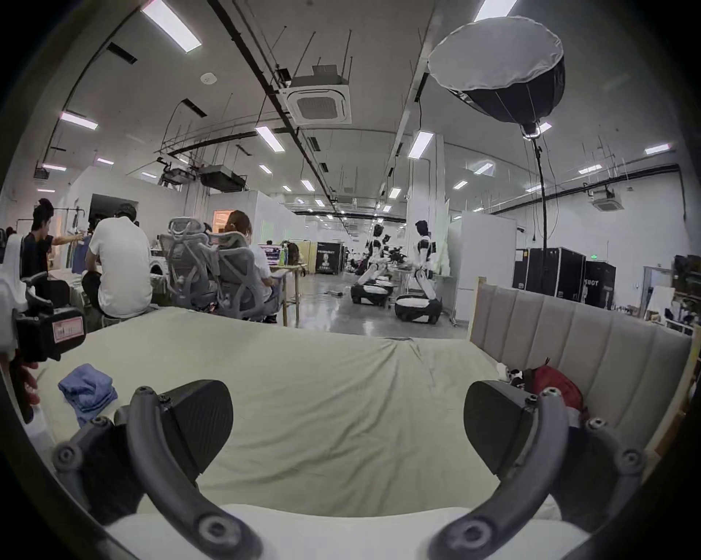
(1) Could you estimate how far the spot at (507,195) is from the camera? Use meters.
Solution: 5.976 m
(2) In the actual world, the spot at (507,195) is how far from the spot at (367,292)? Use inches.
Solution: 274.3 in
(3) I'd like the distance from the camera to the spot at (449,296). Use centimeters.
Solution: 322.7 cm
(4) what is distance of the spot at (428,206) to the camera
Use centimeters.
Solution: 560.6 cm
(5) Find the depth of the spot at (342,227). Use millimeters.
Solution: 7736 mm
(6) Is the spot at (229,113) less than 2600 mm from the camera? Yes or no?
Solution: no
